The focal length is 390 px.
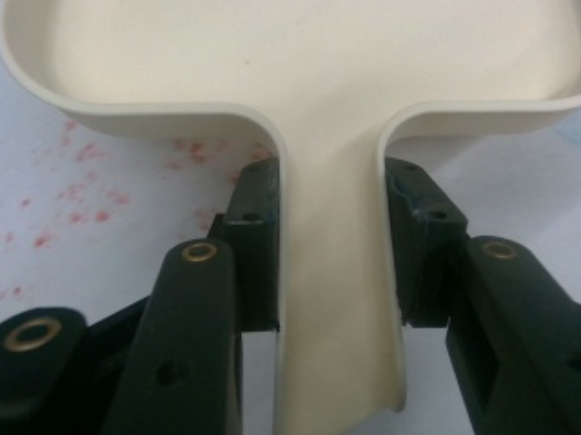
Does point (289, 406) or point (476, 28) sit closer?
point (289, 406)

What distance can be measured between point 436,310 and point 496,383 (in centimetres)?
2.2

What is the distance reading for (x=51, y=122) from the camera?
159 mm

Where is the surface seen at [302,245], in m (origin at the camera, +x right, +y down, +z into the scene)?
(0.003, 0.007, 0.103)

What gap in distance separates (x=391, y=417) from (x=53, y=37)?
0.512ft

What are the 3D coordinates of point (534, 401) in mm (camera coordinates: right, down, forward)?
(32, 24, 49)

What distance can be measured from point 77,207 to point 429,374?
0.141 metres

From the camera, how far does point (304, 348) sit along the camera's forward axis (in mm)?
98

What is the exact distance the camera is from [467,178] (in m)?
0.146

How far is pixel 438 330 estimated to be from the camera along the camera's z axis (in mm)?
133

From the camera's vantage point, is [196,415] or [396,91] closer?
[196,415]

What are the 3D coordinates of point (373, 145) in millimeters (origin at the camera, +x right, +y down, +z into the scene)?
(23, -20, 106)

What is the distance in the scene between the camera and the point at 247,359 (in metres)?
0.129

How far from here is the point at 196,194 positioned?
15.0 cm

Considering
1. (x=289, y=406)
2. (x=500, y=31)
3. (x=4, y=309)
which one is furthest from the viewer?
(x=4, y=309)

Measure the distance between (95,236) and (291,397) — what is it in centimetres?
9.7

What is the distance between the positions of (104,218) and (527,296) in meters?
0.140

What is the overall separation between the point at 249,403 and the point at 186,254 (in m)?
0.077

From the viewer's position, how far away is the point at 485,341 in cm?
6.4

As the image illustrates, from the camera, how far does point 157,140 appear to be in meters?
0.155

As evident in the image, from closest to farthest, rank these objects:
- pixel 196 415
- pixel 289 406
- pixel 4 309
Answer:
pixel 196 415
pixel 289 406
pixel 4 309

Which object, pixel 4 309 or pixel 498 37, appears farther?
pixel 4 309

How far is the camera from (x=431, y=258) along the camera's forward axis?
76mm
